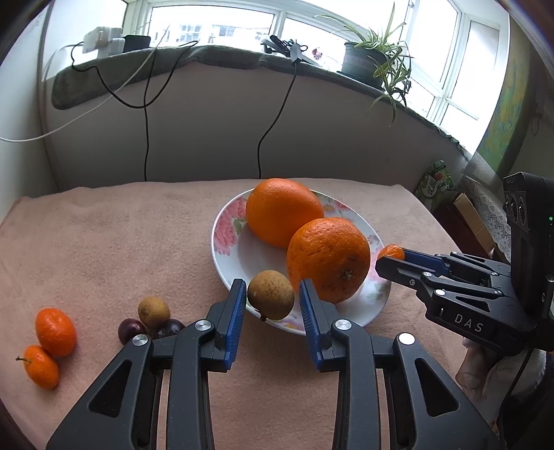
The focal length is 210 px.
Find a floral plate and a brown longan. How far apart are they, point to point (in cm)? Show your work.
Floral plate: pixel (229, 235), depth ≈ 19.1 cm
Brown longan: pixel (271, 295), depth ≈ 11.0 cm
Offset across the image ≈ 4.9 cm
Depth offset = 19.1 − 11.0 = 8.1 cm
Total distance = √(offset across the image² + depth offset²) = √(4.9² + 8.1²) = 9.5 cm
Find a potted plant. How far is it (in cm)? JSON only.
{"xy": [367, 59], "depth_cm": 36.2}
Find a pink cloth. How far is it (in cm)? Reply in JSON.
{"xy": [121, 242], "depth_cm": 18.0}
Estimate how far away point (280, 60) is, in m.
0.30
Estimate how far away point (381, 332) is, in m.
0.17
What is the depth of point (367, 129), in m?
0.47
